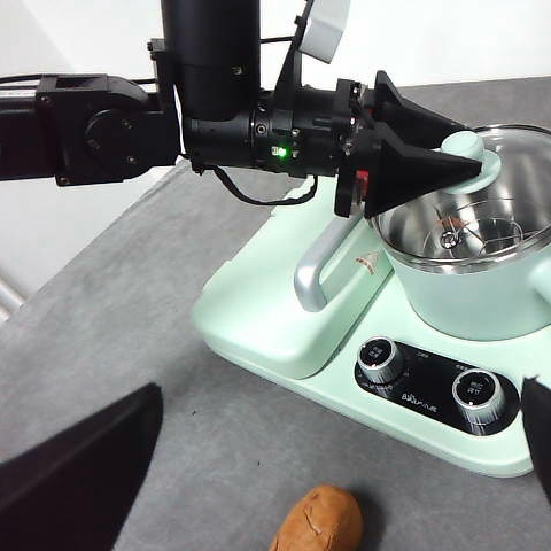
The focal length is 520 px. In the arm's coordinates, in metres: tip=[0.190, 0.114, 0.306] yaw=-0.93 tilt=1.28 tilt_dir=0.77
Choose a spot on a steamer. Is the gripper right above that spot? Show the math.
Steamer: at (493, 287)
Going straight down, the gripper lands: below the picture
Offset right in the picture ≈ 0.043 m
Offset up in the picture ≈ 0.192 m
Picture right, in the arm's axes = (cos(yaw), sin(yaw)) = (cos(-0.93), sin(-0.93)) = (0.598, -0.802)
Picture up, in the arm's axes = (-sin(yaw), cos(yaw)) = (0.802, 0.598)
Move = offset right × picture right + offset up × picture up = 0.043 × (0.598, -0.802) + 0.192 × (0.802, 0.598) = (0.180, 0.080) m
New position = tip + move = (0.190, 0.114) + (0.180, 0.080) = (0.370, 0.194) m
Distance to move = √(0.180² + 0.080²) = 0.197 m
Lined up (within 0.02 m)? 0.197 ≥ 0.02, so no
